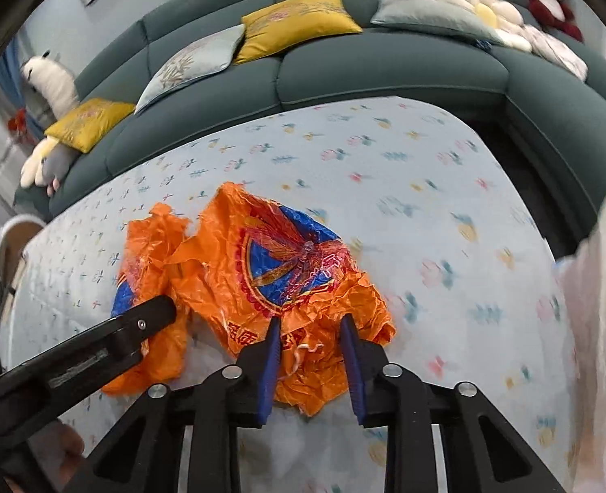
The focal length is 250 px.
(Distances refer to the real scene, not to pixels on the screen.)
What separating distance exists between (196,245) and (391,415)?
0.12 m

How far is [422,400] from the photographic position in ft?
0.19

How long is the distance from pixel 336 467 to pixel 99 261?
0.30 meters

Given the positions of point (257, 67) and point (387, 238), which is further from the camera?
point (257, 67)

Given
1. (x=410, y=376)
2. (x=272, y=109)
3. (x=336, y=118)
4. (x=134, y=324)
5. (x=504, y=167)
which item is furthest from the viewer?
(x=504, y=167)

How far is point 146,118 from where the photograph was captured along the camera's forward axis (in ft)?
2.20

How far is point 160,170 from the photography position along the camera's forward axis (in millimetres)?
285

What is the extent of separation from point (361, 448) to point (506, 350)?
89 mm

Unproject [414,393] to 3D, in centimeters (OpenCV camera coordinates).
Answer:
(3.3, 4.3, 6.0)

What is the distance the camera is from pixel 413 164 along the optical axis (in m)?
0.17

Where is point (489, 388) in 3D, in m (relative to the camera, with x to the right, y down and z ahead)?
(0.092, 0.068, 0.084)

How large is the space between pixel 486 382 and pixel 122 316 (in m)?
0.19

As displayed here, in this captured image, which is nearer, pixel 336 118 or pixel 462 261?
pixel 462 261

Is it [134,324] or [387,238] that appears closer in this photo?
[134,324]

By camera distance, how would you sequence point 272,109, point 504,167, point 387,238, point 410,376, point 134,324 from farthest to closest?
point 504,167 > point 272,109 > point 387,238 > point 134,324 > point 410,376

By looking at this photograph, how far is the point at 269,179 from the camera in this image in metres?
0.20

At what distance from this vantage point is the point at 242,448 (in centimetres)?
9.8

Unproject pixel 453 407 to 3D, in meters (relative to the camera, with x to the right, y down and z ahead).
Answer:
(0.047, 0.050, 0.057)

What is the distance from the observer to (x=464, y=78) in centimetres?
46.9

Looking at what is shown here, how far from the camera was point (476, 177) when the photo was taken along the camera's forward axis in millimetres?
154

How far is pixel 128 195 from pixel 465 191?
0.38 m

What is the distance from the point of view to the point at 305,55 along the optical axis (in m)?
0.57

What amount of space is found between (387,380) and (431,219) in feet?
0.37
